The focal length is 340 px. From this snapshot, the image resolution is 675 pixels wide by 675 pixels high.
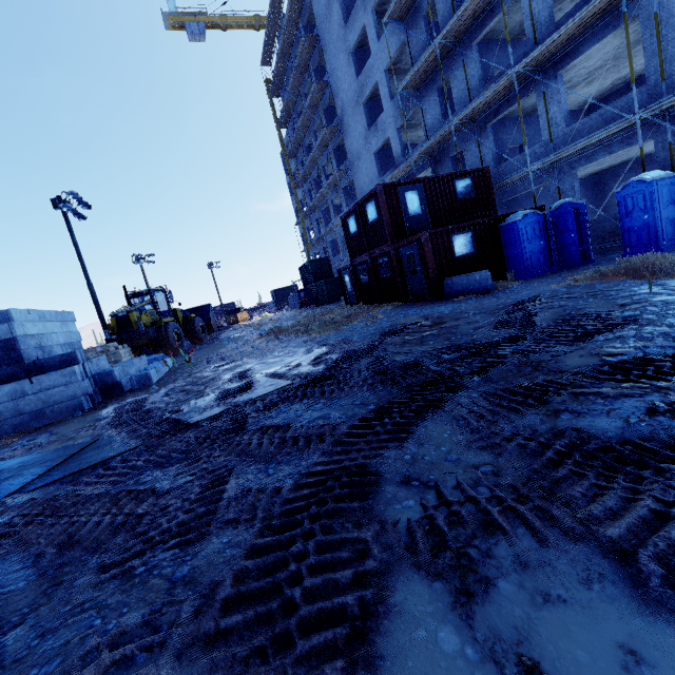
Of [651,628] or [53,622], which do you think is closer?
[651,628]

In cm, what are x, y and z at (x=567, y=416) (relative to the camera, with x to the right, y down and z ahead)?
(184, 63, 269)

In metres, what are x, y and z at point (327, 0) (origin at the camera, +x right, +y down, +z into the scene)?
(-0.85, -28.58, 28.62)

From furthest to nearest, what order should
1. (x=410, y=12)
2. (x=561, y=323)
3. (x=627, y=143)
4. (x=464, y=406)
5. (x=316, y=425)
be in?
(x=410, y=12), (x=627, y=143), (x=561, y=323), (x=316, y=425), (x=464, y=406)

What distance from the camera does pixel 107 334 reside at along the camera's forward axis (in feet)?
58.8

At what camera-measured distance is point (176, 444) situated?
170 inches

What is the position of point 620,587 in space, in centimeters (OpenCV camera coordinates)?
(114, 101, 136)

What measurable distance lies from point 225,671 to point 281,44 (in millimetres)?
48699

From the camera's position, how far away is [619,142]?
505 inches

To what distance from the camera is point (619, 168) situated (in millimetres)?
19719

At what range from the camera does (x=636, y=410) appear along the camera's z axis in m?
2.45

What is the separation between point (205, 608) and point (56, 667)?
26.3 inches

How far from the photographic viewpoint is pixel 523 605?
138 centimetres

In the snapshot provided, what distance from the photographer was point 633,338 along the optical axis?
3934 mm

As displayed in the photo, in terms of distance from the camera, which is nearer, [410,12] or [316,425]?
[316,425]

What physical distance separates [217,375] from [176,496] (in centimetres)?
592

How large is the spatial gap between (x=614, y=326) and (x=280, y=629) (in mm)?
5335

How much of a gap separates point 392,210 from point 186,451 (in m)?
13.2

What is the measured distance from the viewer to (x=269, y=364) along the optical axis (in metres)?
8.80

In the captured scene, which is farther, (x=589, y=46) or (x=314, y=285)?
(x=314, y=285)

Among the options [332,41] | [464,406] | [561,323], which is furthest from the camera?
[332,41]

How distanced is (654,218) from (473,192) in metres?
7.31

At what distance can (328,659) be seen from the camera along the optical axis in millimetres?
1315
